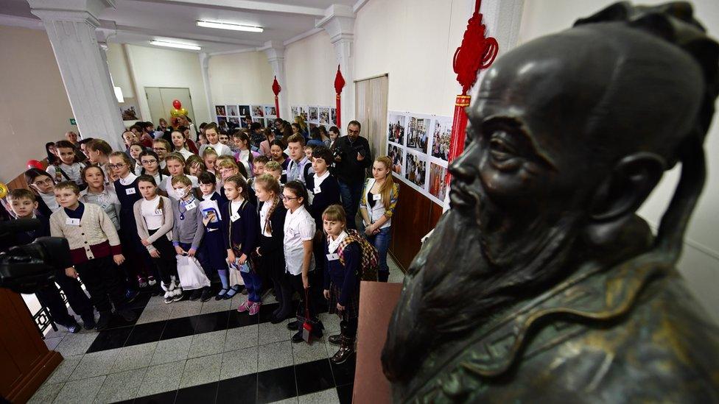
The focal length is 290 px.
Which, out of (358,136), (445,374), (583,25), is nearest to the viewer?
(583,25)

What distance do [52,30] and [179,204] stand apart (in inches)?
127

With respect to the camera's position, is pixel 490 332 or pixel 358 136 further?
pixel 358 136

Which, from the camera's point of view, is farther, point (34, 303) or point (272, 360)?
point (34, 303)

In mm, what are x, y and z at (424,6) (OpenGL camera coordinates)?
(631, 1896, -2824)

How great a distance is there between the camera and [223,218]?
2969mm

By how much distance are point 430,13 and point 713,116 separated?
2715mm

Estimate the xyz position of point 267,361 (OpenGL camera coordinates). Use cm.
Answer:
(-77, -135, -246)

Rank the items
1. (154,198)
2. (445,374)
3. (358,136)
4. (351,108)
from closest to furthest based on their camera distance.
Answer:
(445,374) < (154,198) < (358,136) < (351,108)

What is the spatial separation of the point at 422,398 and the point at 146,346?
2.94 meters

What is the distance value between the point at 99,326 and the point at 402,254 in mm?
3278

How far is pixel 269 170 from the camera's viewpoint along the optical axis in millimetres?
3240

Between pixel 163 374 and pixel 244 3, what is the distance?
17.2ft

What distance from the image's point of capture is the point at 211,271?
136 inches

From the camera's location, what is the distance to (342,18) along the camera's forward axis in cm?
487

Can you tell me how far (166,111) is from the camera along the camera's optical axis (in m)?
11.3

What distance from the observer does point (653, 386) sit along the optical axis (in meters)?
0.45

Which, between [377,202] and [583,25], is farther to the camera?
[377,202]

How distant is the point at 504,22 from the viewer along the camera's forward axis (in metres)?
1.73

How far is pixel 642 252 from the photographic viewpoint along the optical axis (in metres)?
0.56

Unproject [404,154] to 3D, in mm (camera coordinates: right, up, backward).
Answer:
(547, 587, -3580)

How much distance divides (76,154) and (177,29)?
14.9 feet

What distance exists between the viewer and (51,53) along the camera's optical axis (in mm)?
6715
